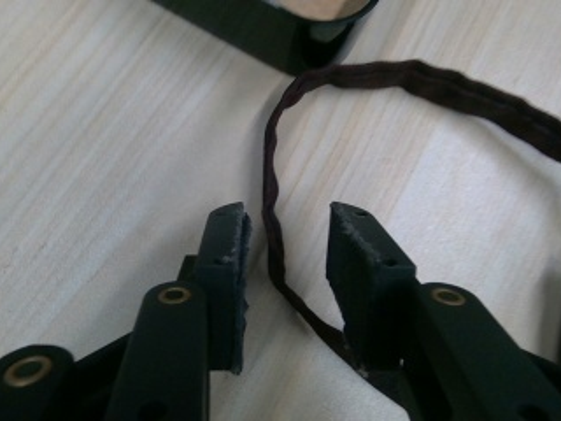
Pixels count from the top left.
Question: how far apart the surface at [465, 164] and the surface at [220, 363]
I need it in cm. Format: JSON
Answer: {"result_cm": 10.8}

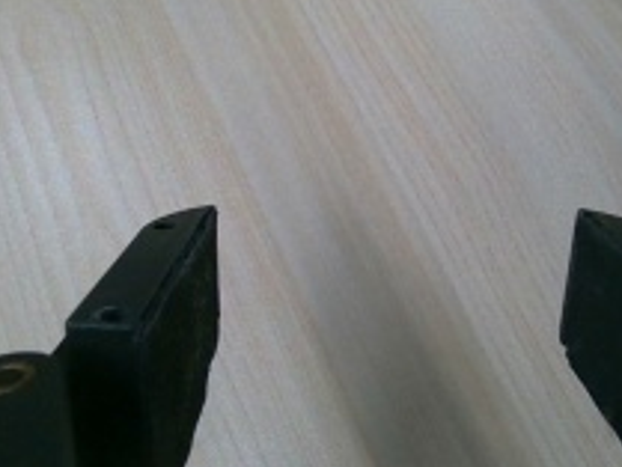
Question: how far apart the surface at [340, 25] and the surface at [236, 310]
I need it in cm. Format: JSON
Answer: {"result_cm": 7.6}

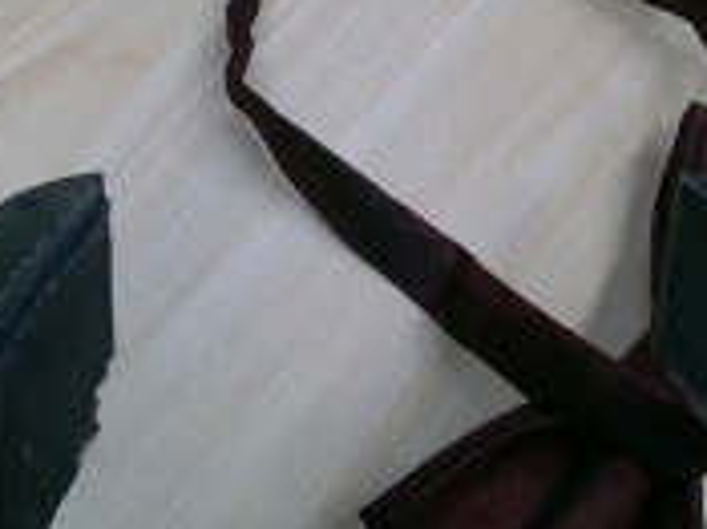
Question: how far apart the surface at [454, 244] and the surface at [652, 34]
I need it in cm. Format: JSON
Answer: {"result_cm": 8.4}

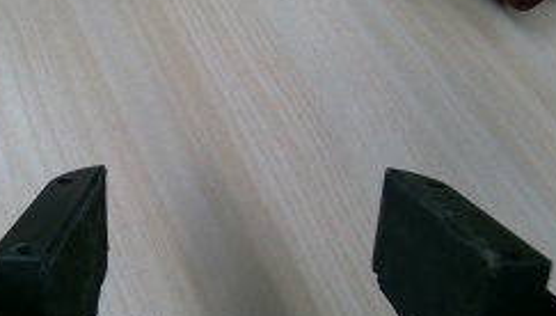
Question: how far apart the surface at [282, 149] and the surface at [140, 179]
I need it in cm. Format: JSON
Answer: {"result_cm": 4.5}

